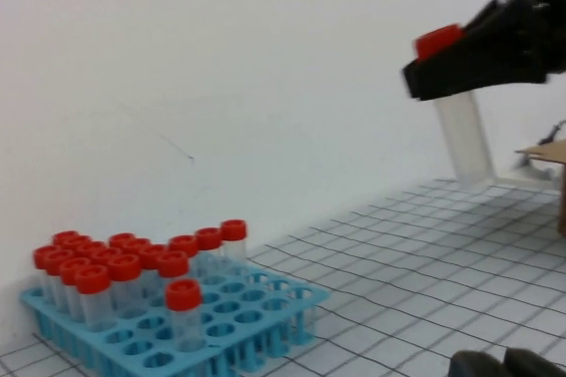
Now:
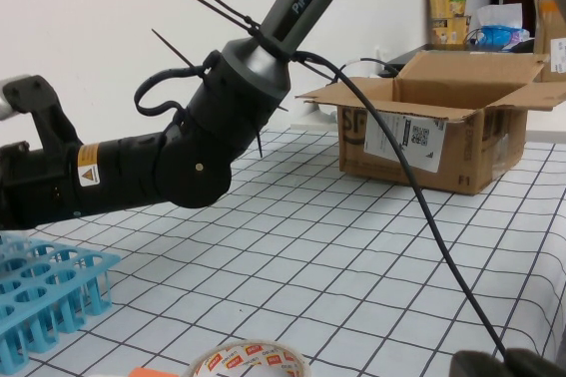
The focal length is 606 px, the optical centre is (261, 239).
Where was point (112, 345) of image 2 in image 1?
[314, 376]
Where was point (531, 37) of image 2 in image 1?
out of view
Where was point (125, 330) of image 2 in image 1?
[326, 364]
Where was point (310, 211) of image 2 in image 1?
[523, 272]
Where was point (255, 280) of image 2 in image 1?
[459, 335]
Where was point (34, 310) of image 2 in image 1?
[251, 332]
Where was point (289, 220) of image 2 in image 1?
[499, 278]
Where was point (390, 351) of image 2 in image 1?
out of view
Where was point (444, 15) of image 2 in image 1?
out of view
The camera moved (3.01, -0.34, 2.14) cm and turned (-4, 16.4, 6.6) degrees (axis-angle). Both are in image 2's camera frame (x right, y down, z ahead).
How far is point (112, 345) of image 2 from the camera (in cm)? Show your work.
Match in image 1: (314, 376)
Lens distortion: small
Corrected for the turn = (314, 376) rotated by (4, -16.4, -6.6) degrees = (153, 336)
Disparity in x = 153 - 112 = 41 px
Pixels from centre = 153 - 261 = -108 px
Depth = (focal length · move right - pixels from centre · move ahead) / disparity = (606 · 3.01 - (-108) · 2.14) / 41 = (1824.06 - (-231.12)) / 41 = 2055.18 / 41 = 50.1 cm
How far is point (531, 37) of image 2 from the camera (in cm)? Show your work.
Match in image 1: out of view, so can't triangulate
Depth by eye ≈ 206.9 cm
